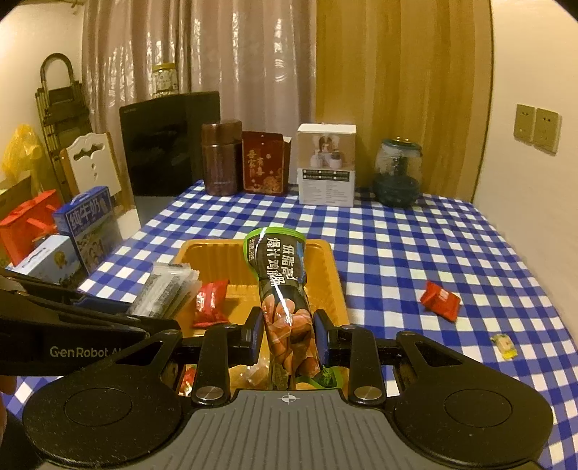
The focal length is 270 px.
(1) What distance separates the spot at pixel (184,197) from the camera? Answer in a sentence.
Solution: Its depth is about 692 mm.
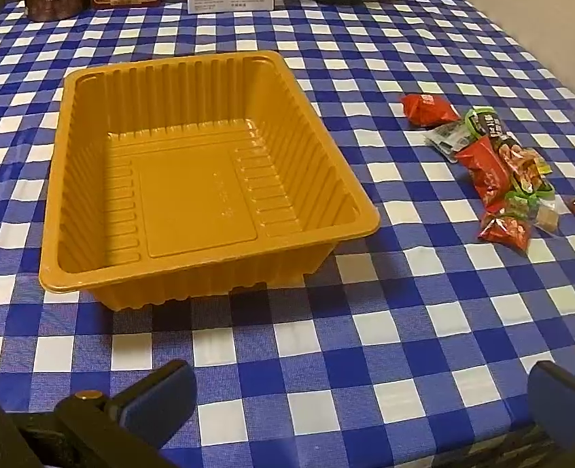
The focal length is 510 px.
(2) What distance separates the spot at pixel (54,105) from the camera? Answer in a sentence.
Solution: Its depth is about 515 mm.
